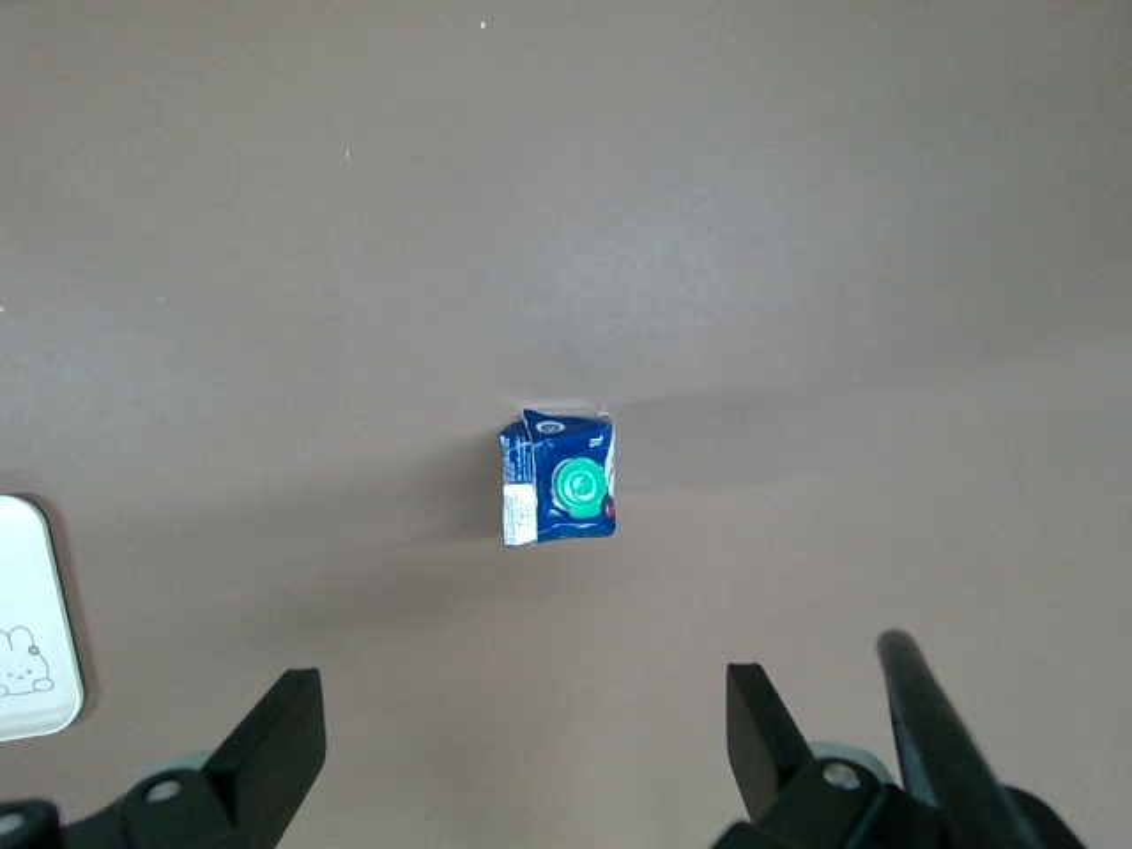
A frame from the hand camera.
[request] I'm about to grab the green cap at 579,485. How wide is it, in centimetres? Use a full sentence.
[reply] The true width of the green cap at 579,485 is 3.3 centimetres.
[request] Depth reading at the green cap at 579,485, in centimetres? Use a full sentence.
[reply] The estimated depth of the green cap at 579,485 from the camera is 41.1 centimetres.
